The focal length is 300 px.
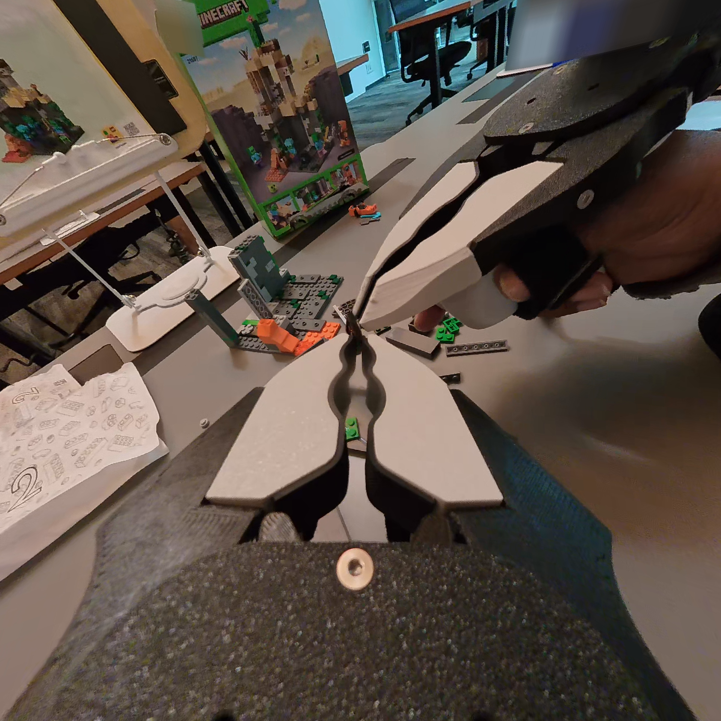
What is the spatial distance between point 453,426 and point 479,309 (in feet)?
0.26

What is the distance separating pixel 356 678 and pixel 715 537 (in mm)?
206

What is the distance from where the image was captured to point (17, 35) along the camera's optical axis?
1.004ft

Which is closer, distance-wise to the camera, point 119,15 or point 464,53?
point 119,15

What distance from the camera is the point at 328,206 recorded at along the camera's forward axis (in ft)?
1.69

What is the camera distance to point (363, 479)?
21.0 centimetres

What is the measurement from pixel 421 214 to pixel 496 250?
0.05 meters

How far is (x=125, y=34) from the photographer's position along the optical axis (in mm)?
352

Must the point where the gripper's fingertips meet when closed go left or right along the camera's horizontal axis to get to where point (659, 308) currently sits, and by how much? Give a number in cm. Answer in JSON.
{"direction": "right", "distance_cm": 23.0}

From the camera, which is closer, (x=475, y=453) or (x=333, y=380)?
(x=475, y=453)

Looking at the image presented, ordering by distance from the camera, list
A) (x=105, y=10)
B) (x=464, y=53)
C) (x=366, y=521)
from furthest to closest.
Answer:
(x=464, y=53)
(x=105, y=10)
(x=366, y=521)

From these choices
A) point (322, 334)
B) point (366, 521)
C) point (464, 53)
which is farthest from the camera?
point (464, 53)

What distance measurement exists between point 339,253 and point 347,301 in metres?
0.12

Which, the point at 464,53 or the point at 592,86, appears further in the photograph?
the point at 464,53

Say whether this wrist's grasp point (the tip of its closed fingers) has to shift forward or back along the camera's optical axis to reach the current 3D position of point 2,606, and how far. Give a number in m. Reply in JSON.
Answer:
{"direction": "forward", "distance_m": 0.078}

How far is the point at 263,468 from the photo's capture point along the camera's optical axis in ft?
0.23

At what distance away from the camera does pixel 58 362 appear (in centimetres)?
44.2

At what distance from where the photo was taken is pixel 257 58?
0.39 m

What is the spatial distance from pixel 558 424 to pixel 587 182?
154 mm

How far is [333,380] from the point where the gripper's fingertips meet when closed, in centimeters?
4.9

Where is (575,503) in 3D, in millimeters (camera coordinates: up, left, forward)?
(-31, -47, 65)

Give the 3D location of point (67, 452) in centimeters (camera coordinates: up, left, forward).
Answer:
(-9.1, 29.1, 30.0)

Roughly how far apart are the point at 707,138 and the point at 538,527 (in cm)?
16.2

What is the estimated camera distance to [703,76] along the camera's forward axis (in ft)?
0.32

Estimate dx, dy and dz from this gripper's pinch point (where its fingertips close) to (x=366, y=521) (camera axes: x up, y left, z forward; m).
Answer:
(-0.111, -0.005, 0.049)

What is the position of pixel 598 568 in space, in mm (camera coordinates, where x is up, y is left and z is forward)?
(-37, -42, 54)

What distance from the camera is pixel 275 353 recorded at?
0.32 m
